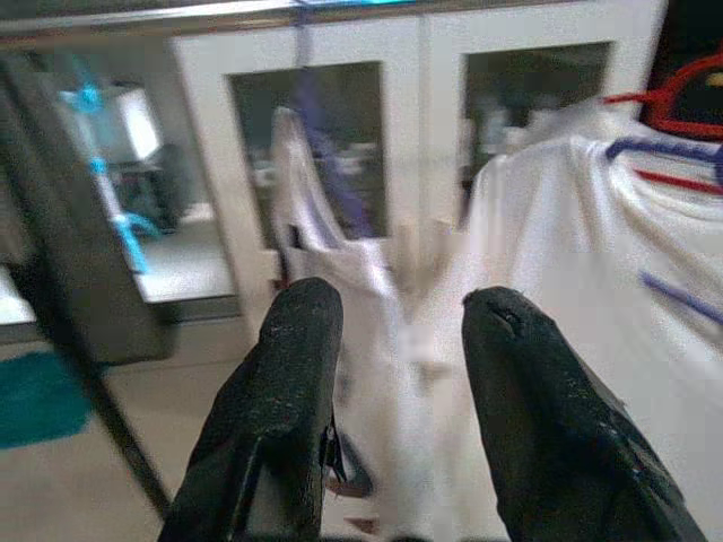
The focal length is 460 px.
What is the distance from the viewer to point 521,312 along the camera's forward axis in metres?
0.08

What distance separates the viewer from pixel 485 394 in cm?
8.5

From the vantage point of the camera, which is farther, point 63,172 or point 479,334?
point 63,172

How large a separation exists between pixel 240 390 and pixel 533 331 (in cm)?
4.9

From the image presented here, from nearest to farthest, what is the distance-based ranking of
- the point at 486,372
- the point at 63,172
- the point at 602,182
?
the point at 486,372 < the point at 602,182 < the point at 63,172

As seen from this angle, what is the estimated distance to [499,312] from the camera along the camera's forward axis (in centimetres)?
8.4

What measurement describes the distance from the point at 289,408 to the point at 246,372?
1.2 cm

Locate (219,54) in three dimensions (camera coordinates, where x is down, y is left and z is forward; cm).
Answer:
(-31.5, 21.2, 66.6)

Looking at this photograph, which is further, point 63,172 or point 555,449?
point 63,172

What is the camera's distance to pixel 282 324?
7.7 centimetres

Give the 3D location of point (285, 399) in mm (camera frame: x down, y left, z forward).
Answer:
(18, 11, 63)

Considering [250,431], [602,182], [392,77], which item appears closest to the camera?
[250,431]

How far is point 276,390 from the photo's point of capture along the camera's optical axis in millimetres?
65

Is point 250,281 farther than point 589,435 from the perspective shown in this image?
Yes

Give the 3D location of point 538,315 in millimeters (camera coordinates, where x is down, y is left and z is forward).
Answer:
(8, -31, 82)

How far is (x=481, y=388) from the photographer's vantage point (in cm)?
8.8

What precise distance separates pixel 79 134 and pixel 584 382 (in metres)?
1.20

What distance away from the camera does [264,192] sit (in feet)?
2.65

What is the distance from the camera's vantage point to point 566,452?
62mm

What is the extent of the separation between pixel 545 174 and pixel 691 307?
13.0cm

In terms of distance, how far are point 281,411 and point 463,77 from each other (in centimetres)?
75.5

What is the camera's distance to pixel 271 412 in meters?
0.06
